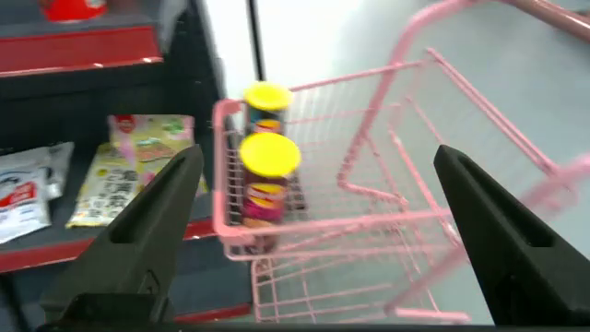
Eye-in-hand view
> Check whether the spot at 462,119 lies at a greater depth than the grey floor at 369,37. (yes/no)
no
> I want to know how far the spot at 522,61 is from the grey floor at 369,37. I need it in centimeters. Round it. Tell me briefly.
Somewhere around 110 centimeters.
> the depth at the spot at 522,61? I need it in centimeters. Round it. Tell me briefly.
Close to 217 centimeters.
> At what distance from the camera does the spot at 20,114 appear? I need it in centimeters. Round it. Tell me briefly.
Roughly 73 centimeters from the viewpoint.
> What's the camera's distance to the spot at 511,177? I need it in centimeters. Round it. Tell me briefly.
142 centimeters or so.
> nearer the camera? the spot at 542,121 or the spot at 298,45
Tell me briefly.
The spot at 542,121 is nearer.
